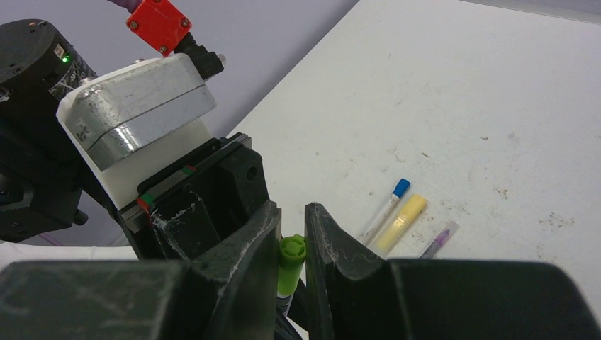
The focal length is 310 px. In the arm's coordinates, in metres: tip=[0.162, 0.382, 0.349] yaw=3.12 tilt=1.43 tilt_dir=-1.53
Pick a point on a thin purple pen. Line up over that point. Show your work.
Thin purple pen: pixel (439, 238)
Going straight down, the gripper lands at: (391, 303)
Gap right in the image ≈ 0.080 m
Gap up in the image ≈ 0.081 m
Image right, in the arm's axes = (cos(yaw), sin(yaw)) = (cos(3.12), sin(3.12)) = (-1.000, 0.022)
Image up, in the arm's axes = (-sin(yaw), cos(yaw)) = (-0.022, -1.000)
Move = gap right × image right + gap up × image up = 0.080 × (-1.000, 0.022) + 0.081 × (-0.022, -1.000) = (-0.082, -0.079) m
New position = tip + move = (0.162, 0.382) + (-0.082, -0.079) = (0.080, 0.303) m
Distance to move = √((-0.082)² + (-0.079)²) = 0.114 m
Lined up before moving (within 0.02 m)? 0.114 ≥ 0.02, so no
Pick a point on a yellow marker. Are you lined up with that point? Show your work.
Yellow marker: pixel (401, 222)
Going straight down, the gripper lands at: (391, 303)
Gap right in the image ≈ 0.034 m
Gap up in the image ≈ 0.111 m
Image right, in the arm's axes = (cos(yaw), sin(yaw)) = (cos(3.12), sin(3.12)) = (-1.000, 0.022)
Image up, in the arm's axes = (-sin(yaw), cos(yaw)) = (-0.022, -1.000)
Move = gap right × image right + gap up × image up = 0.034 × (-1.000, 0.022) + 0.111 × (-0.022, -1.000) = (-0.036, -0.110) m
New position = tip + move = (0.162, 0.382) + (-0.036, -0.110) = (0.126, 0.272) m
Distance to move = √((-0.036)² + (-0.110)²) = 0.116 m
Lined up (within 0.02 m)? 0.116 ≥ 0.02, so no
